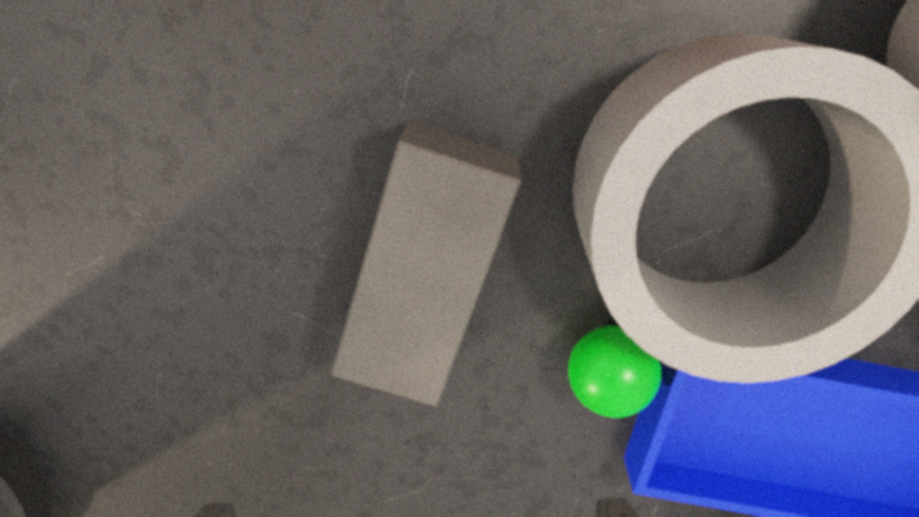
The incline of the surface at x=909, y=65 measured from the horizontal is 78 degrees.
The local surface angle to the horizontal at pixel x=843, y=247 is 90 degrees.
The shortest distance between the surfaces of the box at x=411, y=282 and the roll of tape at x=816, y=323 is 0.021m.
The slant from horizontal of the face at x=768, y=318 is 90 degrees.
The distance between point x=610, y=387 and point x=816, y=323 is 0.067m.
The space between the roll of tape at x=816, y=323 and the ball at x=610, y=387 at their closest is 0.008m.
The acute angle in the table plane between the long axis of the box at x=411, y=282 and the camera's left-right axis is 72 degrees.
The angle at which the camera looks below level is 67 degrees.
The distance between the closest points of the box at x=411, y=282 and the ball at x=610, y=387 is 0.042m.
